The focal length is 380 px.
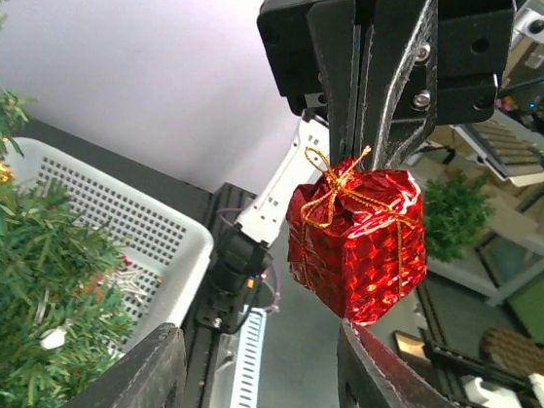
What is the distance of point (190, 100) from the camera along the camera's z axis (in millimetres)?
815

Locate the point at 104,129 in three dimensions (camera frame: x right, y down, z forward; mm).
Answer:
(-382, -169, 860)

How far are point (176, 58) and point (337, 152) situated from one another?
2.382ft

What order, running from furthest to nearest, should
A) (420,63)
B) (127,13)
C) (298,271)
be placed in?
1. (127,13)
2. (420,63)
3. (298,271)

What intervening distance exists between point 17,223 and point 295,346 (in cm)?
56.2

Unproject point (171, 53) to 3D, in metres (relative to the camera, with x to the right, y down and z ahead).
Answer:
(-0.200, -0.301, 0.759)

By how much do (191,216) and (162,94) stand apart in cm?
26.6

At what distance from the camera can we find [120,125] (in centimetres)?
85.2

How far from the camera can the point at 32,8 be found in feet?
2.358

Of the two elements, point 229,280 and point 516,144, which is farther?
point 516,144

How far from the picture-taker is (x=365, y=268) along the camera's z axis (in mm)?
101

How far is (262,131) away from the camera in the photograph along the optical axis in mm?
855

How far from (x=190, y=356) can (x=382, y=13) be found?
53.8 centimetres

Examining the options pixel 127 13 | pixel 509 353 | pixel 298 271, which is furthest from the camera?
pixel 509 353

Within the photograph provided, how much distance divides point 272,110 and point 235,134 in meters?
0.100

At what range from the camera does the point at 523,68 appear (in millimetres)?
693

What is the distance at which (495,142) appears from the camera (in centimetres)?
74.1

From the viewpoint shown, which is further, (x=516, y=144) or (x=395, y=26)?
(x=516, y=144)

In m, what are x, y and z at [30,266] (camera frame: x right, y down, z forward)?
(-0.118, 0.030, 0.181)

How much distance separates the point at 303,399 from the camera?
0.586m

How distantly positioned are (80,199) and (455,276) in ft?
7.663

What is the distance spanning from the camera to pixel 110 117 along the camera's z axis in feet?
2.763
